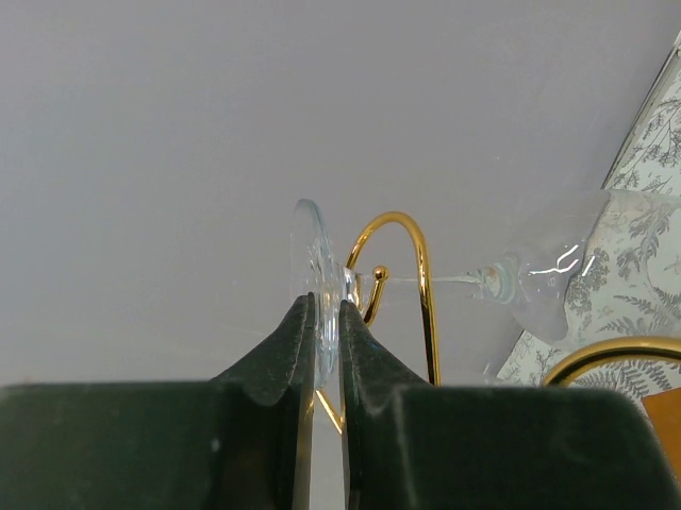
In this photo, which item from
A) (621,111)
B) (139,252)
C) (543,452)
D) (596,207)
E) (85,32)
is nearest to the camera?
(543,452)

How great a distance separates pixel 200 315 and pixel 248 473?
14.44 inches

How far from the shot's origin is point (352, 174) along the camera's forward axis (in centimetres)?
38.4

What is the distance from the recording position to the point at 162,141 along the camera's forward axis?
0.332 metres

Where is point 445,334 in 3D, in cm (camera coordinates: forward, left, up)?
(48.6, -13.2, -8.8)

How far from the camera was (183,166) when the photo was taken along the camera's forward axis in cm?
34.3

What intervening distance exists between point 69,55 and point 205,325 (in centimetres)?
24.4

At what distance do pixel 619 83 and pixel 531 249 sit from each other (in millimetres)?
192

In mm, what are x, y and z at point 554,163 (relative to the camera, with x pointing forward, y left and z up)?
(439, -236, 102)

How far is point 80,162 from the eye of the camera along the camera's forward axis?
32.5cm

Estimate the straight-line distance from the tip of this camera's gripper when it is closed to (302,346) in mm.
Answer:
51

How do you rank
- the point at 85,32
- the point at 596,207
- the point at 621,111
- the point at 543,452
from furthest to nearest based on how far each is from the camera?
the point at 596,207
the point at 621,111
the point at 85,32
the point at 543,452

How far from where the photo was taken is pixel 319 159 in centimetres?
37.0

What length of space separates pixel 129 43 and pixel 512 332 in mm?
484

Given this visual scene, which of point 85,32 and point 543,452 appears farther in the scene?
point 85,32

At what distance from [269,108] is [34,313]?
270 mm

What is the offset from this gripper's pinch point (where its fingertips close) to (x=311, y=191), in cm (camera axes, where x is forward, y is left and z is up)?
(22.9, 1.8, 7.9)

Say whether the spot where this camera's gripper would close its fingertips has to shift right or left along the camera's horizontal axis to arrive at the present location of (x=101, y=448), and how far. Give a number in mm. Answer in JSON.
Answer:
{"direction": "left", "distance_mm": 16}

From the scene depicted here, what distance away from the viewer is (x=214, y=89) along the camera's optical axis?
32.6cm

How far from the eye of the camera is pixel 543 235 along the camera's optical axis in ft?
1.609

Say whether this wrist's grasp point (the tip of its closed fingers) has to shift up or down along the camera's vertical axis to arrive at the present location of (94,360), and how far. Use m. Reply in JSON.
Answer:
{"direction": "down", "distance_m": 0.077}

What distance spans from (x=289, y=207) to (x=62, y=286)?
0.208 metres

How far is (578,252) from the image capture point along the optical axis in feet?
1.603

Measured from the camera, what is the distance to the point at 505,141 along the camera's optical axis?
0.414 metres

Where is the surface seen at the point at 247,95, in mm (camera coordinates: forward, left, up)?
(334, 68, 132)

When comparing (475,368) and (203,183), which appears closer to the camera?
(203,183)

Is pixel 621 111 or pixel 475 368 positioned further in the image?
pixel 475 368
